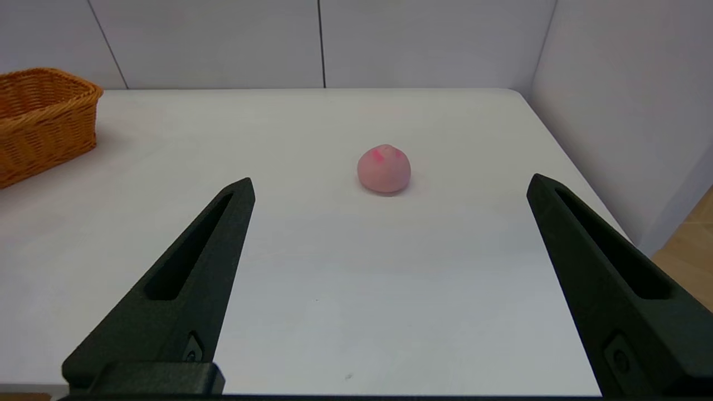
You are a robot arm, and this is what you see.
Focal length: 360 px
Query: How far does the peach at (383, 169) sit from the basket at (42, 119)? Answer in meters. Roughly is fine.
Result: 0.42 m or so.
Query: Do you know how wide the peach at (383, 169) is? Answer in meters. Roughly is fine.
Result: Looks like 0.06 m.
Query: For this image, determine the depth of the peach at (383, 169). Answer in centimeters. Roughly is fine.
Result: That's 40 cm.
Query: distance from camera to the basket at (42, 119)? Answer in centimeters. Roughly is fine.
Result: 43 cm.
